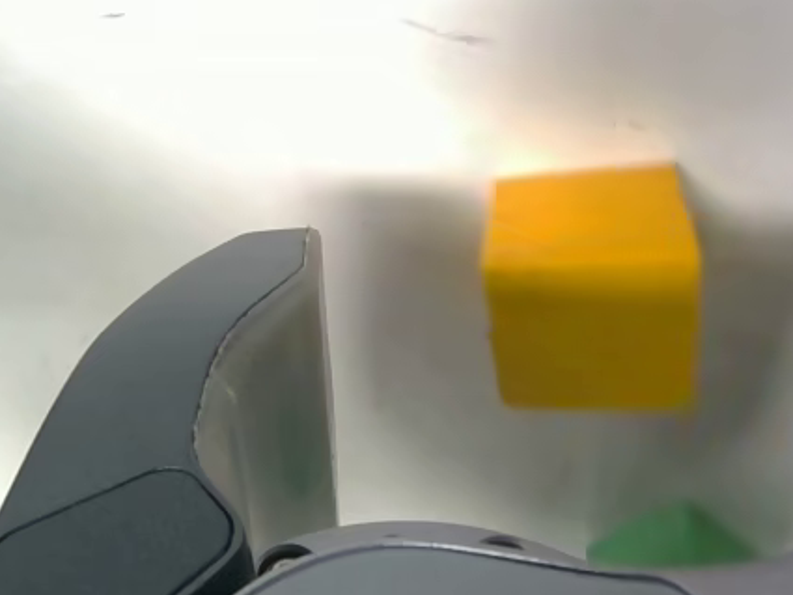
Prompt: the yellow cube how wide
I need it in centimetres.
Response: 4cm

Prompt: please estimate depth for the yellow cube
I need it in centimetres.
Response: 14cm

